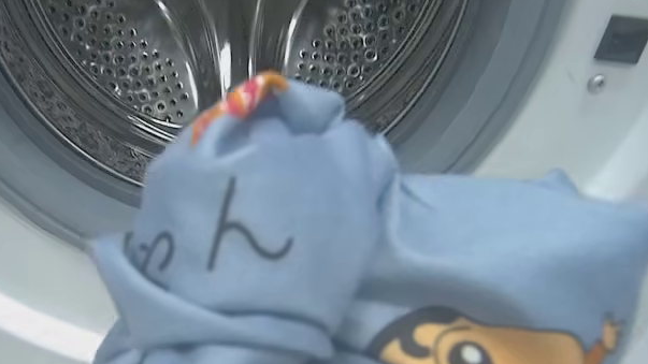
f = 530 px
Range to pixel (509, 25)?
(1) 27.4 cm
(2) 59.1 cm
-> (1) 27.4 cm
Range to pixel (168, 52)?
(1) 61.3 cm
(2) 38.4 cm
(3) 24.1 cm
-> (1) 61.3 cm
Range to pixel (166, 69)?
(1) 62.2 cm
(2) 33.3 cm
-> (1) 62.2 cm
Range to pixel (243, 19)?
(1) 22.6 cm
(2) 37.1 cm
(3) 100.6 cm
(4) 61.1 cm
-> (4) 61.1 cm
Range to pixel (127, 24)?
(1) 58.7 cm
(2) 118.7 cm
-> (1) 58.7 cm
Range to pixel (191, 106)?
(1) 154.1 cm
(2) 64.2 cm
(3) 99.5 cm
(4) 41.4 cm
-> (2) 64.2 cm
